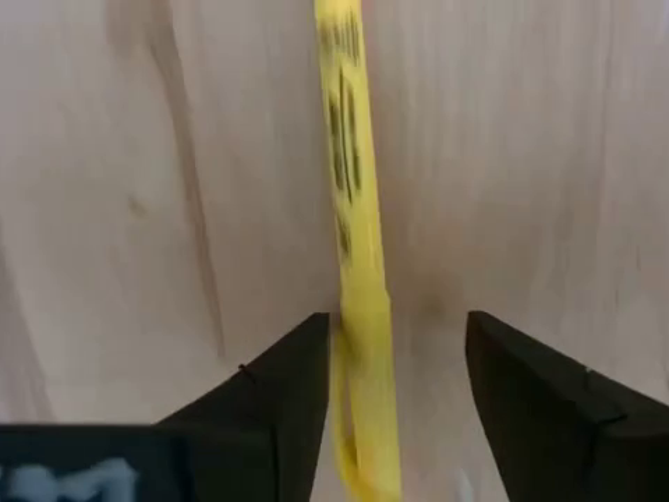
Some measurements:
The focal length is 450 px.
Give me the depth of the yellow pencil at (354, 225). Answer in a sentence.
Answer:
Along the camera's viewing axis, the yellow pencil at (354, 225) is 10 centimetres out.
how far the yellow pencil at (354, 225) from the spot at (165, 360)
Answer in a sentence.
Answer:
The estimated distance from the spot at (165, 360) to the yellow pencil at (354, 225) is 6 centimetres.
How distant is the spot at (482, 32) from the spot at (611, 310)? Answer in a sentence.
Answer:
From the spot at (611, 310) to the spot at (482, 32) it is 8 centimetres.
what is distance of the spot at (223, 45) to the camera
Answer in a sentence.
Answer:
The spot at (223, 45) sits 10 centimetres from the camera.
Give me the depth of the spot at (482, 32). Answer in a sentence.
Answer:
The z-distance from the camera to the spot at (482, 32) is 10 centimetres.
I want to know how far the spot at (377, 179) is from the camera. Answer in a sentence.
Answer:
Looking through the camera, the spot at (377, 179) is about 10 centimetres away.
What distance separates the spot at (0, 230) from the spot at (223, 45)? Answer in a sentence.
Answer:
Taking depth into account, the spot at (0, 230) and the spot at (223, 45) are 7 centimetres apart.
